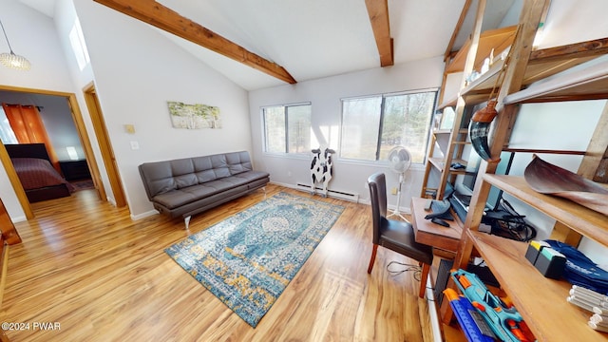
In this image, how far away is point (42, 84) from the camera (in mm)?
2531

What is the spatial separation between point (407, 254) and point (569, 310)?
0.92 m

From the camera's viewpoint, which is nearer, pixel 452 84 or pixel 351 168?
pixel 452 84

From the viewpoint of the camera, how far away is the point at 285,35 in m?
2.32

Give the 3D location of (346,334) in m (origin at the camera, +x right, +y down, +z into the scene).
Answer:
(0.30, 1.16, 1.20)

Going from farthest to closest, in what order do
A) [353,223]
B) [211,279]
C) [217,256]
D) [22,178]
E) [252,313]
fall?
[22,178]
[353,223]
[217,256]
[211,279]
[252,313]

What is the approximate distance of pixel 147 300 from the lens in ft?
4.67

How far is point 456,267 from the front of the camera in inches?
39.2

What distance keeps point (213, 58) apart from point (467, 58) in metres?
3.61

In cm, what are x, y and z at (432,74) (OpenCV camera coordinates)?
(180, -135, 237)

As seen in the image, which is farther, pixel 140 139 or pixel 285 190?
pixel 285 190

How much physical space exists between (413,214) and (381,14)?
179cm

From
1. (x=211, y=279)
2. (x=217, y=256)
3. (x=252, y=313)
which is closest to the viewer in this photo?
(x=252, y=313)

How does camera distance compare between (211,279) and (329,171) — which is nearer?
(211,279)

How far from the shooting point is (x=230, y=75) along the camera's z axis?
3.52 m

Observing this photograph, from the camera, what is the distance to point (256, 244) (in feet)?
6.84

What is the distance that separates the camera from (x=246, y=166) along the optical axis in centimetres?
390

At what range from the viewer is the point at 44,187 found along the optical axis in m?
3.19

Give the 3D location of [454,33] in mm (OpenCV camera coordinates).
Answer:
(1670, -1523, 1876)

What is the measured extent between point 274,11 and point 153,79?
2173 mm

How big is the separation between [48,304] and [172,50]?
3407 mm

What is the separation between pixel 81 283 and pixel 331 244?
245cm

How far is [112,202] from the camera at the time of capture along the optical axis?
3.14 metres
